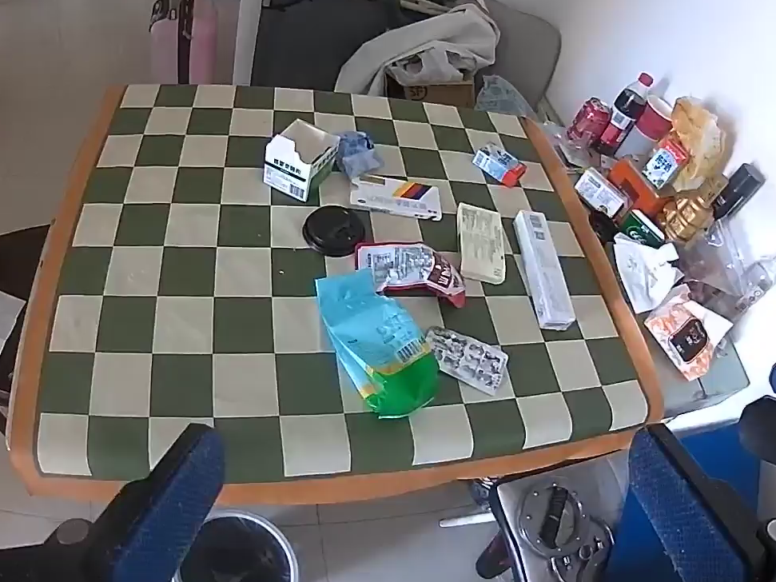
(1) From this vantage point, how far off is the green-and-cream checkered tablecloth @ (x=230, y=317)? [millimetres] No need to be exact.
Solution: 571mm
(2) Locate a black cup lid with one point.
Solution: (x=332, y=227)
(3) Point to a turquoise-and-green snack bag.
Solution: (x=378, y=353)
